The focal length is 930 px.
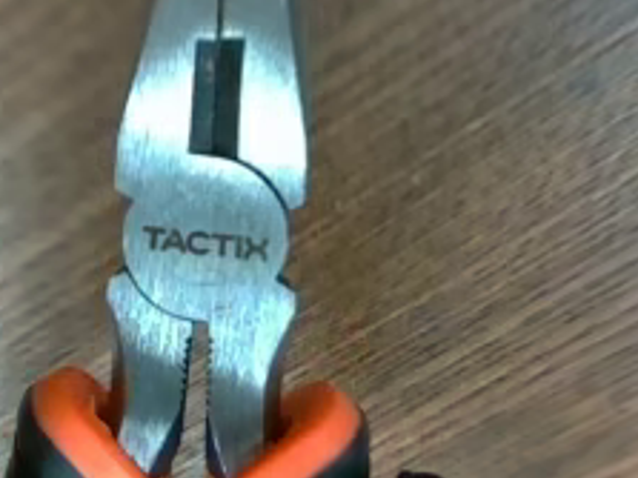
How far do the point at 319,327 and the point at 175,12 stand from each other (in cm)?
5.0

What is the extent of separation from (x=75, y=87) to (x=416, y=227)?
45mm

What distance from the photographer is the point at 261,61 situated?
88mm

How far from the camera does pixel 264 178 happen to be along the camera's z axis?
0.294ft

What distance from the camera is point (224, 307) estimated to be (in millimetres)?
91

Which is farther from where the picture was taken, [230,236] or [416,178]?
[416,178]

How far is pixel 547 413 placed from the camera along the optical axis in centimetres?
13.2

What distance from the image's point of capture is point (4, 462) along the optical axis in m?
0.124

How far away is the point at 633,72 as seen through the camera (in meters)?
0.115

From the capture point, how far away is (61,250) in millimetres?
113

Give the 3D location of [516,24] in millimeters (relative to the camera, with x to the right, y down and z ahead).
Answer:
(22, -25, 110)

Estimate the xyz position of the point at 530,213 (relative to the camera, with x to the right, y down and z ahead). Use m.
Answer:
(0.026, -0.003, 0.120)

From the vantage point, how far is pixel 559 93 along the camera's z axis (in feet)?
0.375

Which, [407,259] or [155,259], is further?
[407,259]

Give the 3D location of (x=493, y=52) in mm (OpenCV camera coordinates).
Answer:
(20, -22, 111)

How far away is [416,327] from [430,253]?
0.034 feet

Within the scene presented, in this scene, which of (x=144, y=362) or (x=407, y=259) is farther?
(x=407, y=259)

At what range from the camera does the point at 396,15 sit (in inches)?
4.25

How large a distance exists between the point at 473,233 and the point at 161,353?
0.152 feet

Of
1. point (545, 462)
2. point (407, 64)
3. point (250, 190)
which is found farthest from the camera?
point (545, 462)

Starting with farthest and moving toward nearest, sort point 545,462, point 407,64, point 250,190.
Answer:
point 545,462 > point 407,64 > point 250,190

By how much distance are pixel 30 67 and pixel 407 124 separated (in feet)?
0.149
